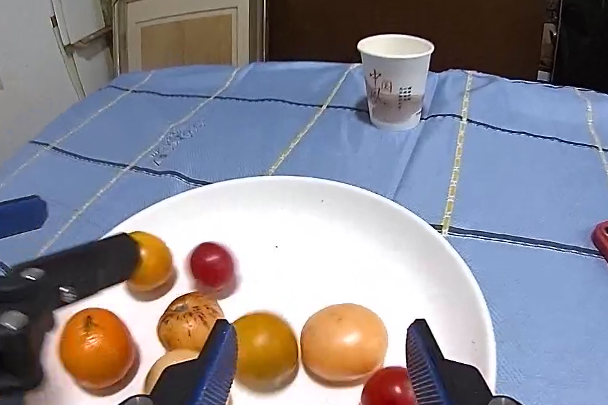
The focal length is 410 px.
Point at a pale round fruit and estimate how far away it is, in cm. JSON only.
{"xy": [344, 337], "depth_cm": 19.2}
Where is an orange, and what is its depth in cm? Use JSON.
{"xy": [97, 352], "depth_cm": 18.2}
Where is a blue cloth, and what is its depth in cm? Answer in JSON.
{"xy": [160, 133], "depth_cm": 43.7}
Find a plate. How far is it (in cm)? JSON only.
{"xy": [311, 244], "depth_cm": 27.4}
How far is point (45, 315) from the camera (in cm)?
9.3
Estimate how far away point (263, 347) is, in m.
0.18
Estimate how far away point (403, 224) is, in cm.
25.1
